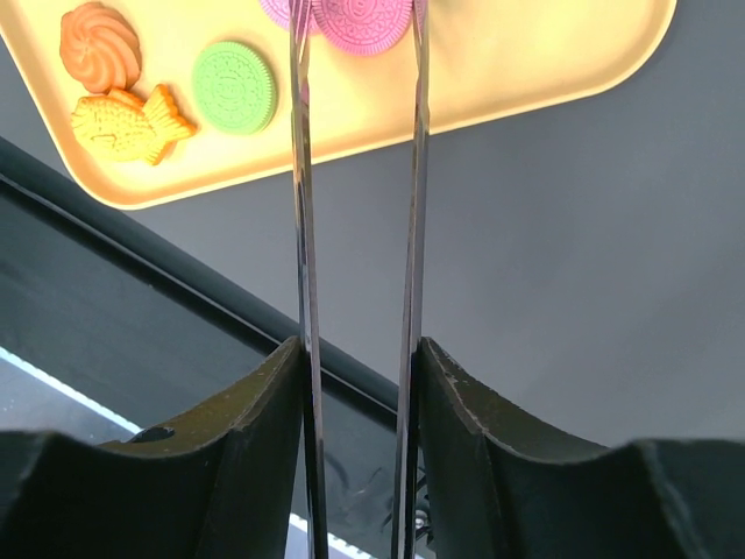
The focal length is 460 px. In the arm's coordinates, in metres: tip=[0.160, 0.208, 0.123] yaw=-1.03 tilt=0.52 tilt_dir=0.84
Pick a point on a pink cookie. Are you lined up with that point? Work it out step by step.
Pink cookie: at (362, 18)
Where the gripper would land: (397, 245)
Error right in the picture ≈ -0.017 m
Error up in the picture ≈ 0.109 m
Picture right, in the arm's axes = (cos(yaw), sin(yaw)) = (cos(-1.03), sin(-1.03)) = (0.515, -0.857)
Picture up, in the arm's axes = (-sin(yaw), cos(yaw)) = (0.857, 0.515)
Move = error right * picture right + error up * picture up = -0.017 * (0.515, -0.857) + 0.109 * (0.857, 0.515) = (0.085, 0.071) m
Target = tip + move = (0.160, 0.208) + (0.085, 0.071) = (0.245, 0.279) m
Length of the move = sqrt(0.085^2 + 0.071^2) = 0.111 m
Lined up (within 0.02 m)? 0.111 >= 0.02, so no
